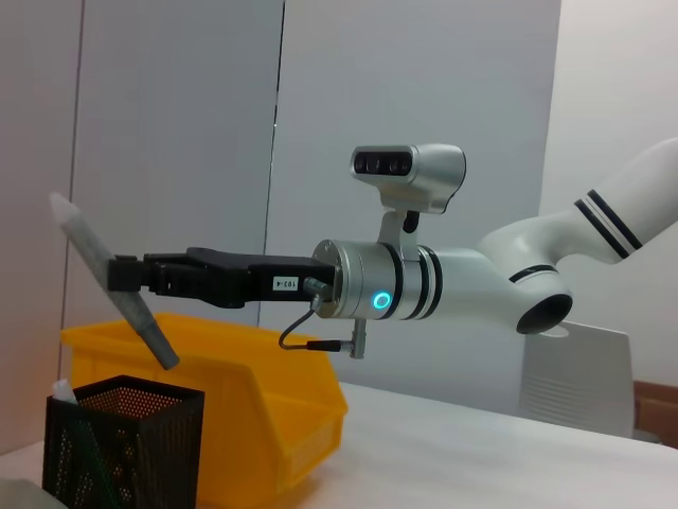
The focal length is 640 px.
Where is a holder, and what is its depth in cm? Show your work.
Position in the image: (125, 445)
Endpoints: (44, 439), (201, 447)
Span in pixels = √((201 − 44)² + (447 − 439)²) = 157 px
Actual span ≈ 9.8 cm
Depth = focal length × actual span ÷ span in pixels = 640 × 9.8 ÷ 157 = 39.9 cm
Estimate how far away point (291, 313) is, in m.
1.014
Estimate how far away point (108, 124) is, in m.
0.664
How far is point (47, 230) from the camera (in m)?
0.604
